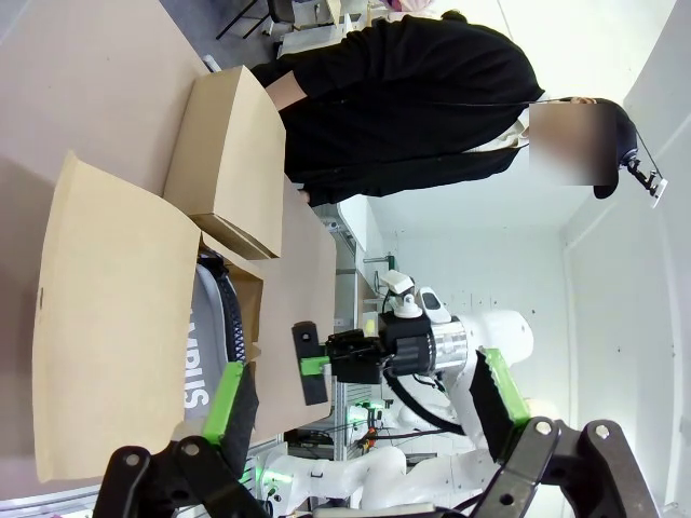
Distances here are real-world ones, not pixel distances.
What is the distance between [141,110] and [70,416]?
36.5cm

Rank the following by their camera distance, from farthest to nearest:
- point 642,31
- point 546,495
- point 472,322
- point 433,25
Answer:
point 546,495, point 642,31, point 433,25, point 472,322

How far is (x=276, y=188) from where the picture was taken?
0.606 meters

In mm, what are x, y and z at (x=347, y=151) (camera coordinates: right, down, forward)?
(4, -256, 864)

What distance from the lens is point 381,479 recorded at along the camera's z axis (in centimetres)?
90.4

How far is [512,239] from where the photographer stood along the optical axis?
3.591m

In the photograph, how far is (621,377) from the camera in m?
2.428

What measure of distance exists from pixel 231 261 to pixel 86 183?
0.257 m

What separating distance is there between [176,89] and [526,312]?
11.704ft

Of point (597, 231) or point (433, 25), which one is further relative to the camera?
point (597, 231)

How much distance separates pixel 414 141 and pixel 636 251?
8.151 feet

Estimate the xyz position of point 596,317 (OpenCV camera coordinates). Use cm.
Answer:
(216.8, 45.9, 288.2)

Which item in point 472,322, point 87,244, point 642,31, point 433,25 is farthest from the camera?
point 642,31

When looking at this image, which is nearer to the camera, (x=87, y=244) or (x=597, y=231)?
(x=87, y=244)

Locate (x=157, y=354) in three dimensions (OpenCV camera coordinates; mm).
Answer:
(-174, 83, 328)

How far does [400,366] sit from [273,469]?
697 mm

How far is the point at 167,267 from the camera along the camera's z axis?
0.353m

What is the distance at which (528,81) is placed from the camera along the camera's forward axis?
0.720 meters

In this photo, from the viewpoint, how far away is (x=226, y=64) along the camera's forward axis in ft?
6.229

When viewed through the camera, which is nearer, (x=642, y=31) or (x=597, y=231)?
(x=642, y=31)

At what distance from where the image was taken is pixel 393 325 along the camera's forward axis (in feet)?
1.709

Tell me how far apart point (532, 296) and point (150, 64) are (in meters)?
3.659

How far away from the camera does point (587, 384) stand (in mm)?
2917
